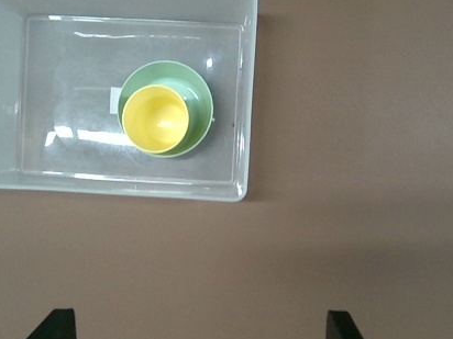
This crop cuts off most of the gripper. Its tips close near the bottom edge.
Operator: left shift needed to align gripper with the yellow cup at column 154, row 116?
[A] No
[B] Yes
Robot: [B]
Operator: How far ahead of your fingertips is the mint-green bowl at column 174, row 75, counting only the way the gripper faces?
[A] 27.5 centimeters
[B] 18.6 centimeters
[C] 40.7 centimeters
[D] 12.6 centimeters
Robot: [C]
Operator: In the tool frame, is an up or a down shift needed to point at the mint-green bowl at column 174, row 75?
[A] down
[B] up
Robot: [B]
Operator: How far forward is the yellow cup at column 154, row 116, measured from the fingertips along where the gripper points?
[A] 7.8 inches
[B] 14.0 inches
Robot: [B]
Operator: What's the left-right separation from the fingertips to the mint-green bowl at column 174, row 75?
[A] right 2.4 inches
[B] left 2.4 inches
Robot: [B]
